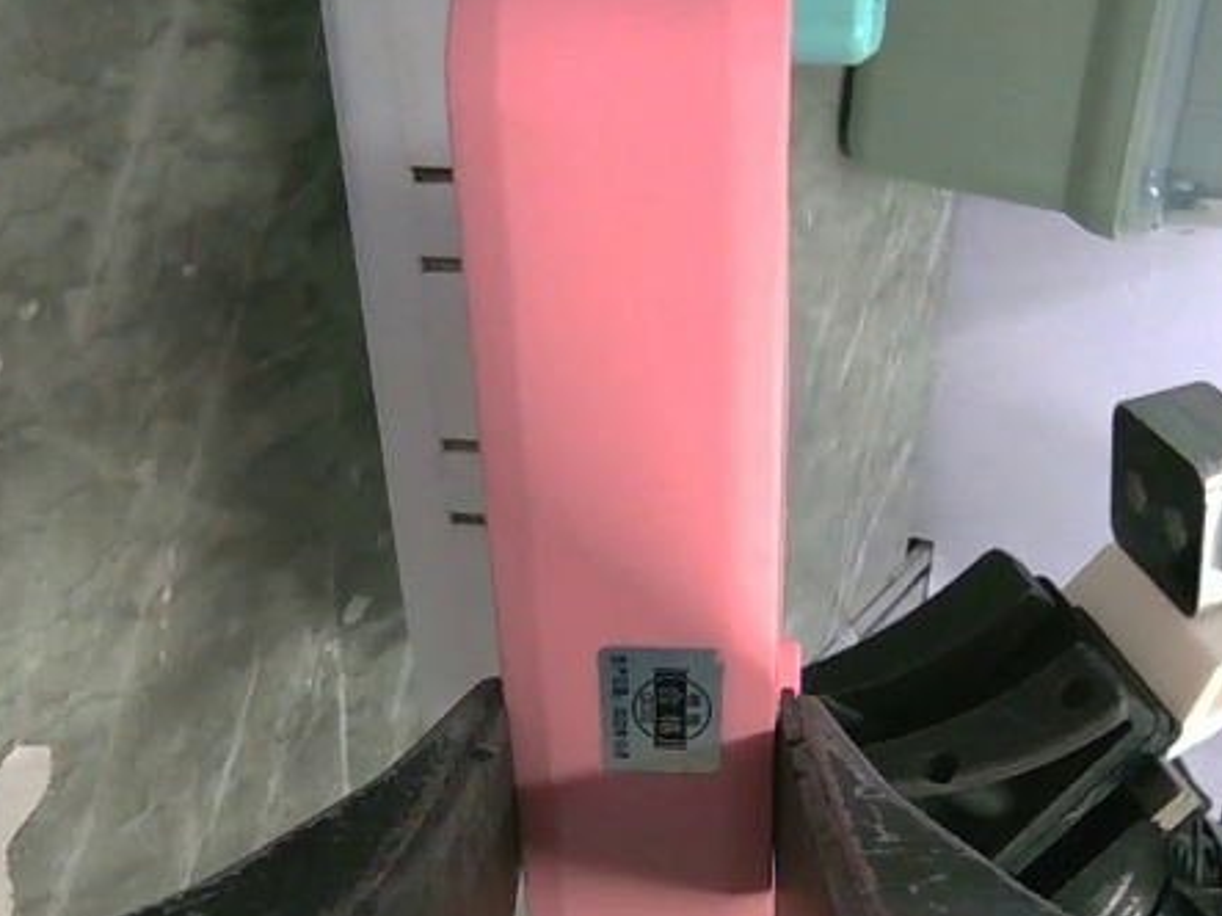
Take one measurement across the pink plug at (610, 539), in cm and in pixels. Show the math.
True span ≈ 3.1 cm
Edges: (490, 540), (785, 538)
Span in pixels = √((785 - 490)² + (540 - 538)²) = 295 px
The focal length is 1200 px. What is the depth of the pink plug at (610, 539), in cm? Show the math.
Distance = focal length × true span / span in pixels = 1200 × 3.1 / 295 = 12.6 cm
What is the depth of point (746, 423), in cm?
12.0
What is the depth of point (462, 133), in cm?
11.0
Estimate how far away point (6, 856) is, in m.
0.182
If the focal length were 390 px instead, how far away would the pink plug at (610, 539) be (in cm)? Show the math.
Distance = focal length × true span / span in pixels = 390 × 3.1 / 295 = 4.1 cm
